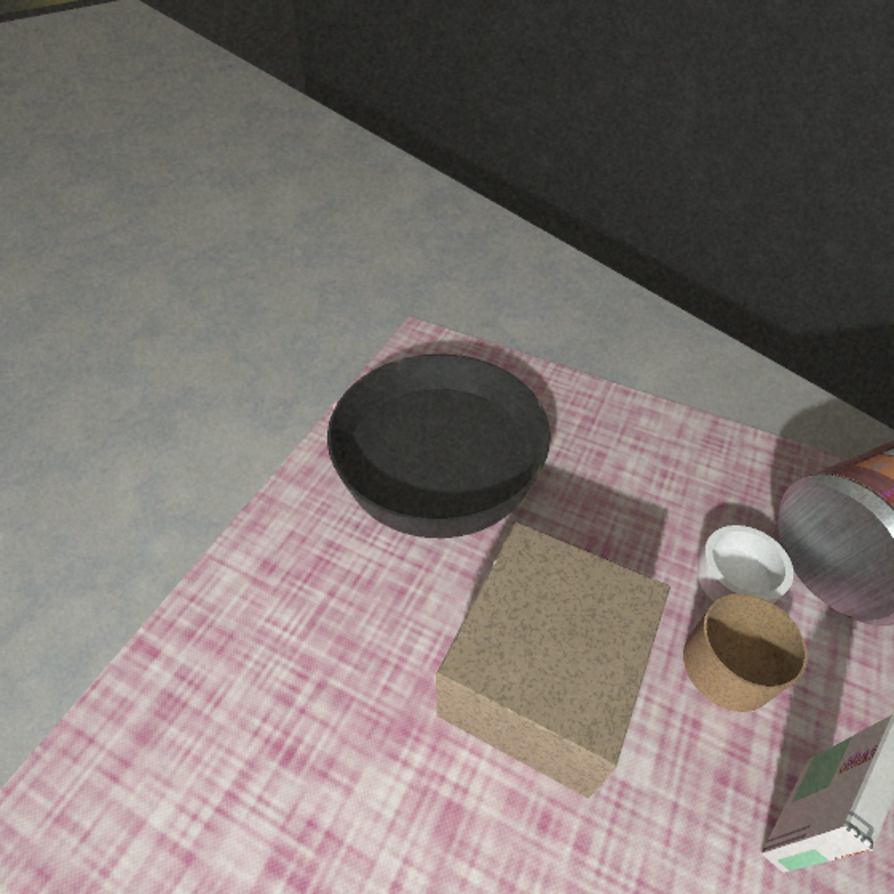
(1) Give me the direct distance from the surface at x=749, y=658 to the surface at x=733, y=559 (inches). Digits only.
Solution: 1.9
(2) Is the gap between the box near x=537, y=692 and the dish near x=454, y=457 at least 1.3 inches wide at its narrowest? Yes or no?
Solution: No
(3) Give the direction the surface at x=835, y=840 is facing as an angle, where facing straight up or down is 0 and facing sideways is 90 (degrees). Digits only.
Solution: 90
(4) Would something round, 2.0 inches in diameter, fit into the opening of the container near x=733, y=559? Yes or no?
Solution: No
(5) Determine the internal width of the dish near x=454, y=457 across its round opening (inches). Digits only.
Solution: 4.3
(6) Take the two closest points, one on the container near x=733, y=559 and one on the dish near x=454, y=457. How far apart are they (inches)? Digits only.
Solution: 3.2
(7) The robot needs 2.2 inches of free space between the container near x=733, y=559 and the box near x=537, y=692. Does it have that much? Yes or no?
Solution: No
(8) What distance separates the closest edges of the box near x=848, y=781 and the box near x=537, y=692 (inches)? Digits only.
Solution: 2.3
